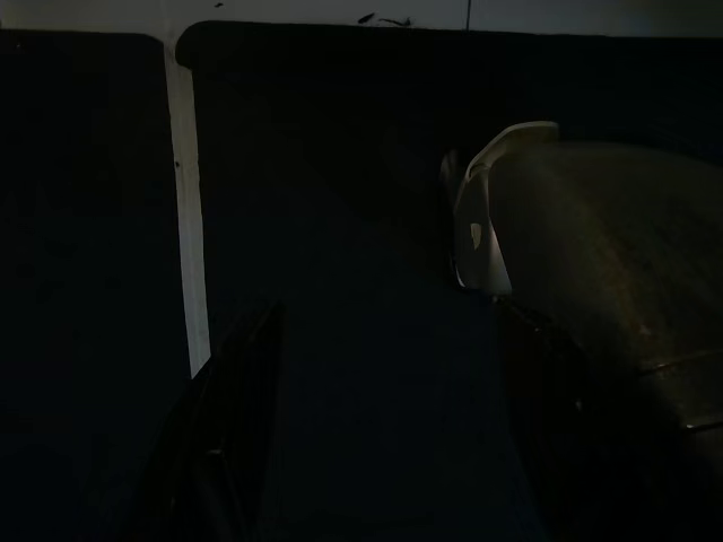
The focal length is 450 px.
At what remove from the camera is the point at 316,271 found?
1.287 ft

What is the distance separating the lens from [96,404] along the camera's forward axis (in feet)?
1.425

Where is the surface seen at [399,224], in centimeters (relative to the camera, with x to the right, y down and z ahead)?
(3.1, -4.1, 38.3)

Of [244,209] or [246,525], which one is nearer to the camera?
[246,525]

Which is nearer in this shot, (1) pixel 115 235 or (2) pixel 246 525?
(2) pixel 246 525

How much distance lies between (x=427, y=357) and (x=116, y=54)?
1.211 ft

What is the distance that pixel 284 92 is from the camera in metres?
0.365

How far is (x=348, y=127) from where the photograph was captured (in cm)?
37.3

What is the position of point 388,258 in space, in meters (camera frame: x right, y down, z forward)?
(0.021, -0.012, 0.387)

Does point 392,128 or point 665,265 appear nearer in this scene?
point 665,265

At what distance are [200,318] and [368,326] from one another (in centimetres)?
15.2

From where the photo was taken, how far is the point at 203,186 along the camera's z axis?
0.383m

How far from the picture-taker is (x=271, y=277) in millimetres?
395

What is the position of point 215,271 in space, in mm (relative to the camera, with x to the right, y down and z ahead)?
(-130, -1, 398)

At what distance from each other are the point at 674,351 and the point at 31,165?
0.475 meters

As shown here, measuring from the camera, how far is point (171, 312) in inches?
16.15

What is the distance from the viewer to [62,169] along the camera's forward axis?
0.388 metres

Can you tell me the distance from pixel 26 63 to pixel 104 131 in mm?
82

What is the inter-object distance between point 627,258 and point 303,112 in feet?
1.033

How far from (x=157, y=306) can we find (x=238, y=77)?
212 millimetres

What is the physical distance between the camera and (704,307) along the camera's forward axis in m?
0.089
